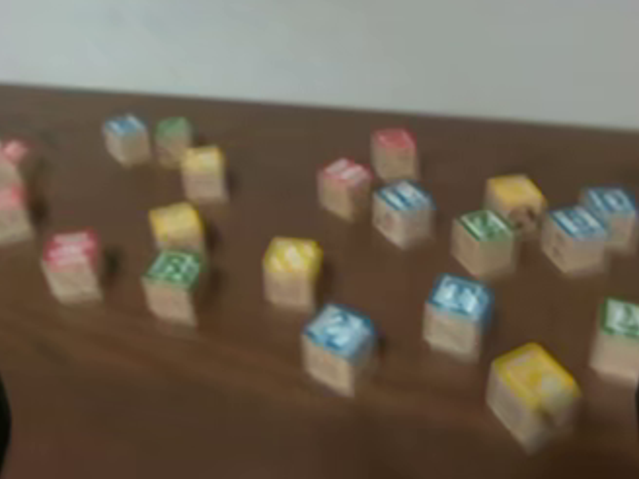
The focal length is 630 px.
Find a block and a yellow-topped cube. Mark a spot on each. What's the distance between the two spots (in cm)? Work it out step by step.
Block: at (532, 390), depth ≈ 30.1 cm
Yellow-topped cube: at (511, 197), depth ≈ 43.6 cm
Gap across the image ≈ 9.5 cm
Depth gap = 43.6 - 30.1 = 13.5 cm
Total distance = sqrt(gap across the image^2 + depth gap^2) = sqrt(9.5^2 + 13.5^2) = 16.5 cm
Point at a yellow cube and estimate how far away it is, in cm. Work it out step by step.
Position in the image: (178, 228)
Edge pixels: (150, 227), (203, 227)
Apparent size = 203 - 150 = 53 px
Real size ≈ 3.6 cm
Distance from the camera = focal length * real size / apparent size = 630 * 3.6 / 53 = 42.8 cm
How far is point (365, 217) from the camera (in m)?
0.475
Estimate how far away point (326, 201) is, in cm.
48.9
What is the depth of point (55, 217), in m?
0.499
